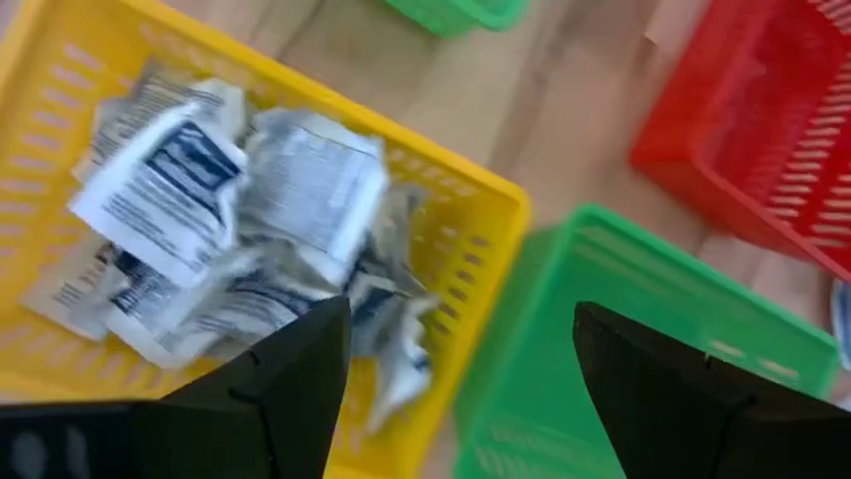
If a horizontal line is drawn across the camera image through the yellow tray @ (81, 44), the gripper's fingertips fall below it.
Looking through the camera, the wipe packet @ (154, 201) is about 4.9 inches away.
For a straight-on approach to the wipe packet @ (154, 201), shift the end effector 3.6 inches left and 1.0 inches up.
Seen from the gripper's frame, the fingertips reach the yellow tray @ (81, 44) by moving 4.5 inches left, 2.7 inches up and 1.7 inches forward.
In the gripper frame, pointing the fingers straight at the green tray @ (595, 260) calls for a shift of 2.9 inches right and 1.1 inches down.
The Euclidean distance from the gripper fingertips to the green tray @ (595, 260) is 5.2 inches.
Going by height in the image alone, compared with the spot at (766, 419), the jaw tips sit higher.
